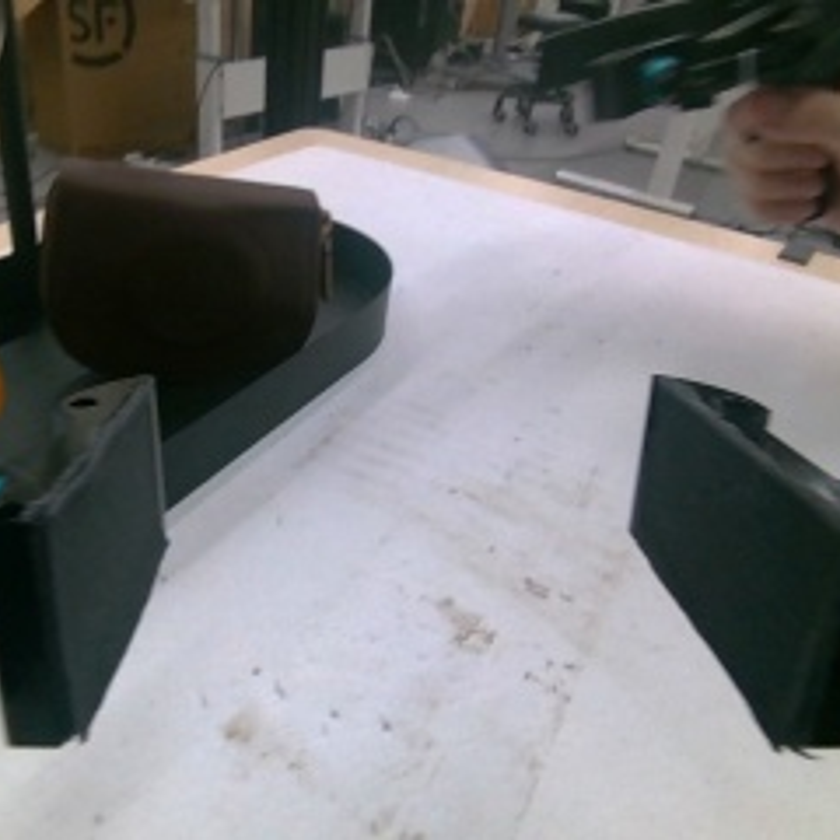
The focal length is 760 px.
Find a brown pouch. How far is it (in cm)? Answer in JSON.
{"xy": [187, 274], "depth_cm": 29.1}
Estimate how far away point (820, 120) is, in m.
0.314
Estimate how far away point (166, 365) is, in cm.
31.6
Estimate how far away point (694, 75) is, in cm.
29.5
